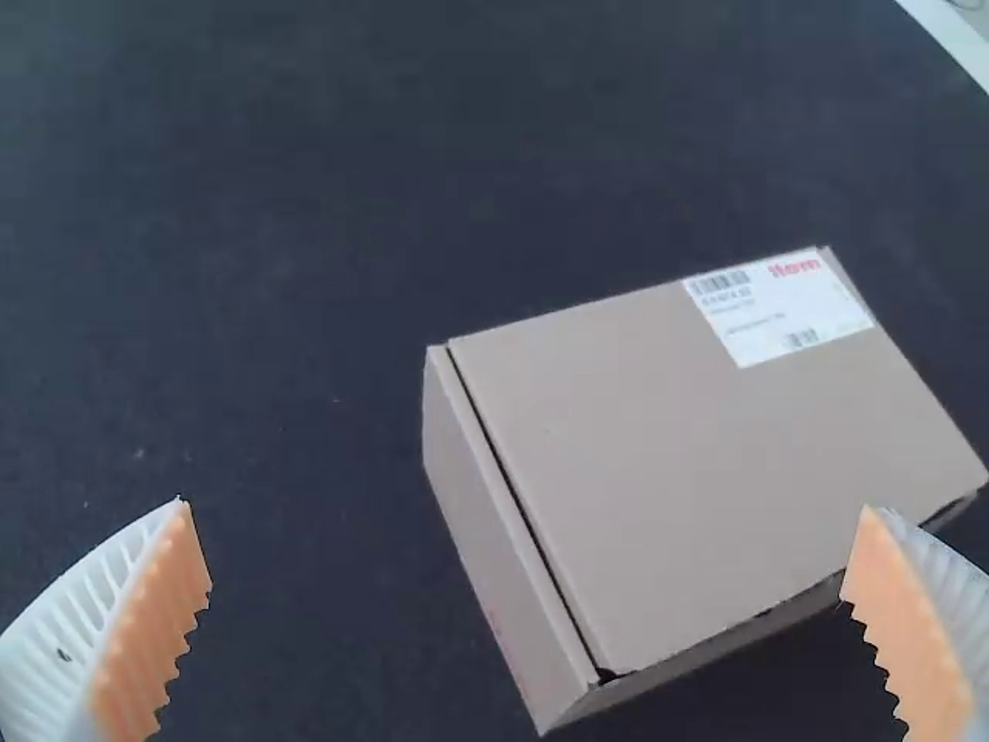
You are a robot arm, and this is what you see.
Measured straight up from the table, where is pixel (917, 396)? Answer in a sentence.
Pixel (917, 396) is 9.8 cm above the table.
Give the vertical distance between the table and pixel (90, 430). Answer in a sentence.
Measured up from the table, pixel (90, 430) is at 0.0 cm.
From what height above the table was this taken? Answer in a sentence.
The lens's height over the table is 32.8 cm.
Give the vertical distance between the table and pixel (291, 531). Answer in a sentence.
Measured up from the table, pixel (291, 531) is at 0.0 cm.
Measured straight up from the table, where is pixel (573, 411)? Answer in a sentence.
Measured up from the table, pixel (573, 411) is at 9.4 cm.
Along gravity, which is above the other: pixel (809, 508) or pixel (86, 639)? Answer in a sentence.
Of pixel (809, 508) and pixel (86, 639), pixel (86, 639) is higher.
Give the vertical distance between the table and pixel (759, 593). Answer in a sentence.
Measured up from the table, pixel (759, 593) is at 9.8 cm.
